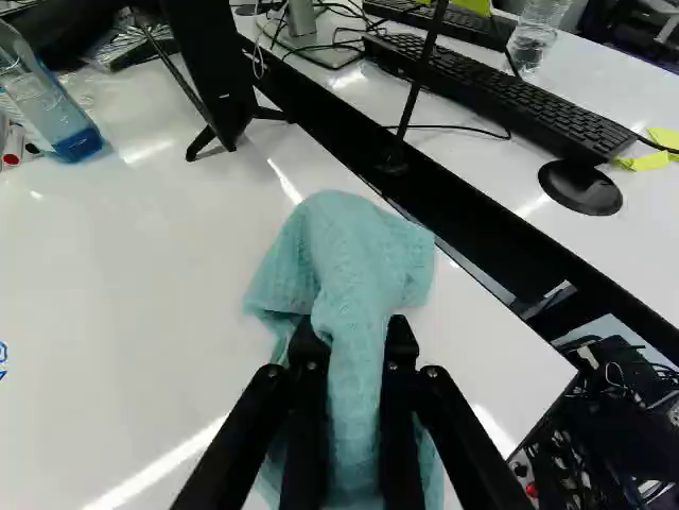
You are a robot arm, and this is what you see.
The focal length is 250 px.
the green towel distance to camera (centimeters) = 13
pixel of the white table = <127, 275>
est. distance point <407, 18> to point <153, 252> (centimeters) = 70
